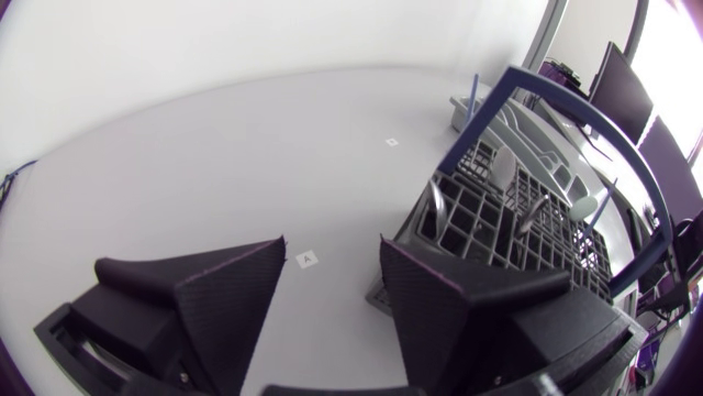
> depth of pixel (215, 319)
Answer in centimeters. Tell me briefly.
About 5.3 cm.
> How far does pixel (219, 209) lie from the point of view of this shot? Answer in centimeters. Tell me briefly.
Approximately 24.7 cm.
> Would you say pixel (207, 243) lies more than 50 cm from where the camera is? Yes or no?
No.
> Who is nearer to the camera, pixel (259, 314) or pixel (292, 289)? Tell me briefly.
Closer: pixel (259, 314)
> Depth of pixel (324, 136) from the viewer? Answer in centimeters. Tell me briefly.
About 36.2 cm.
> How far is pixel (327, 362) from me, looking through this camera? Answer in centimeters. Tell me briefly.
I'd say 16.5 cm.
